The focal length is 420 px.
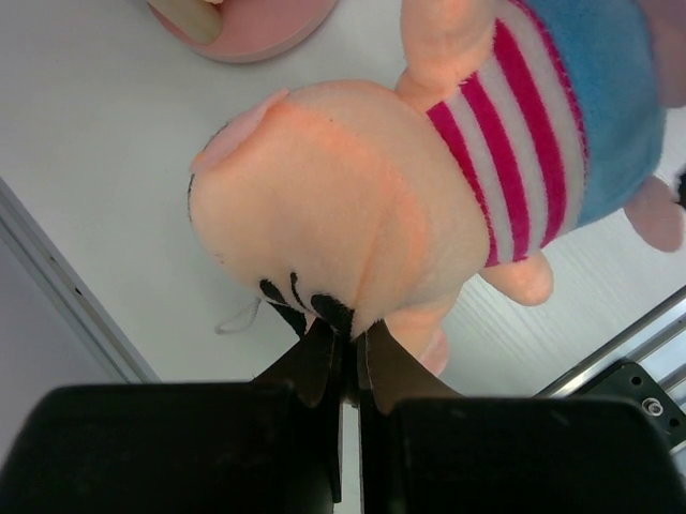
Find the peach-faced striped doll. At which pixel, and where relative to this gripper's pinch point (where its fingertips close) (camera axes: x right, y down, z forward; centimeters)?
(354, 203), offset (0.0, -3.2, -4.6)

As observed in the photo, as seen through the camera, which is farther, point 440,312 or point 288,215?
point 440,312

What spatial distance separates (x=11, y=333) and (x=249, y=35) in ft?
1.137

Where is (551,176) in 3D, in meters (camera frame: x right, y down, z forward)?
(0.058, -0.023, 0.119)

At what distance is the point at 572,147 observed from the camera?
4.55 inches

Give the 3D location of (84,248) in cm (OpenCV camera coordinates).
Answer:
(-25.1, -0.8, 39.3)

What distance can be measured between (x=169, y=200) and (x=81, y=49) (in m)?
0.165

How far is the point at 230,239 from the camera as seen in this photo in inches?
4.52

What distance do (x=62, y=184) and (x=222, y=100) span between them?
178 mm

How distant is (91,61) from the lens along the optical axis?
0.381m

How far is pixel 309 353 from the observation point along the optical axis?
0.094 meters

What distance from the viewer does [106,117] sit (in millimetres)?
381

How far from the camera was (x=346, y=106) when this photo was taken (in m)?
0.107

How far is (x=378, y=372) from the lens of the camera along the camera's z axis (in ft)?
0.272

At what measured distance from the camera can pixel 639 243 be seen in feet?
1.026

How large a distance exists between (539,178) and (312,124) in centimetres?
6.6

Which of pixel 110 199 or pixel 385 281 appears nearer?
pixel 385 281

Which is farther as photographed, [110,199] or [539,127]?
[110,199]
